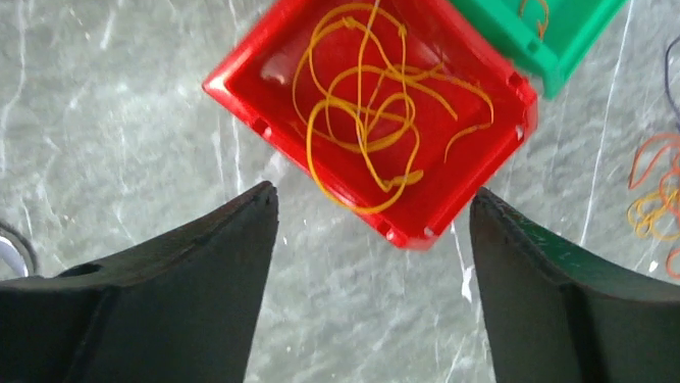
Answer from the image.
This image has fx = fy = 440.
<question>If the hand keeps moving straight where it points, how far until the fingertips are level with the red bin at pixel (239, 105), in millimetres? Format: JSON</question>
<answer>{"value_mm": 73}</answer>
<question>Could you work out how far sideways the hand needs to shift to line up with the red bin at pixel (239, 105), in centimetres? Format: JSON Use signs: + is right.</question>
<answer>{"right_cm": -7.3}</answer>
